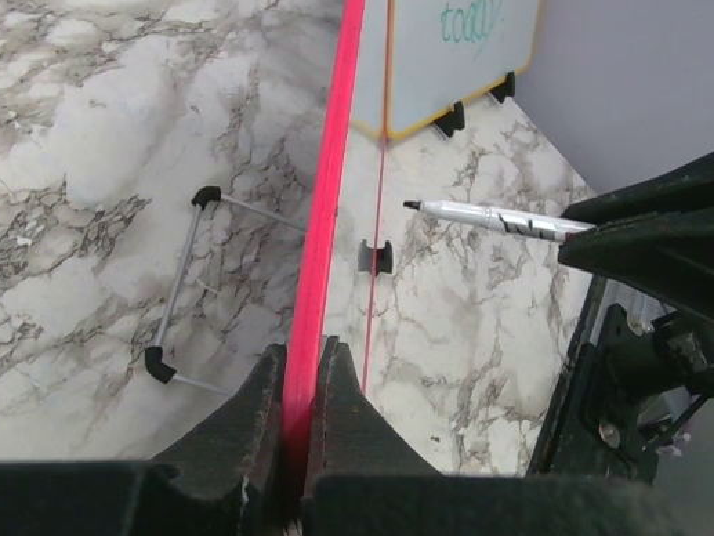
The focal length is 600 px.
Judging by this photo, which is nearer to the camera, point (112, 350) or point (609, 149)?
point (112, 350)

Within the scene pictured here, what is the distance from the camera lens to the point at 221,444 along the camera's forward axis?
0.084 m

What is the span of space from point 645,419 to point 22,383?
607mm

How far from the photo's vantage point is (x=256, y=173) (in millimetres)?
485

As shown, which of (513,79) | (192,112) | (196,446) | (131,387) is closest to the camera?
(196,446)

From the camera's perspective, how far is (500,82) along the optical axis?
0.754 m

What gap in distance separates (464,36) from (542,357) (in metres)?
0.342

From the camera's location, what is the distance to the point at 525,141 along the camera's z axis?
2.607 feet

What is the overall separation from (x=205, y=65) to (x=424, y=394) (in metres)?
0.333

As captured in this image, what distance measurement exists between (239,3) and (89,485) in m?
0.606

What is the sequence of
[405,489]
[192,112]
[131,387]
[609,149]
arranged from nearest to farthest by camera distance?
[405,489], [131,387], [192,112], [609,149]

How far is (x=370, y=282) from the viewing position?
0.510m

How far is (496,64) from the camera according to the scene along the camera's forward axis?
0.724m

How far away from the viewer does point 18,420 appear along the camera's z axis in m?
0.308

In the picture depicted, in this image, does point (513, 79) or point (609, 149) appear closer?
point (513, 79)

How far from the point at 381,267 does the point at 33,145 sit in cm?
28.3

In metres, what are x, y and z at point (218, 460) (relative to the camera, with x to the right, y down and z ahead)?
(-0.018, 0.026, 0.078)

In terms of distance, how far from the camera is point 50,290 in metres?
0.347

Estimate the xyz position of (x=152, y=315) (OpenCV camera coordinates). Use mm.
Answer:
(-132, 31, 379)

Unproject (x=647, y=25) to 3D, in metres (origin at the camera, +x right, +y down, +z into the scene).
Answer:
(0.354, -0.296, 0.745)

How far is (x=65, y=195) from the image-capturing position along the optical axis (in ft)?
1.243

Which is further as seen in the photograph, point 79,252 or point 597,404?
point 597,404

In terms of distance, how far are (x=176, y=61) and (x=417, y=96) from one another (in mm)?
235
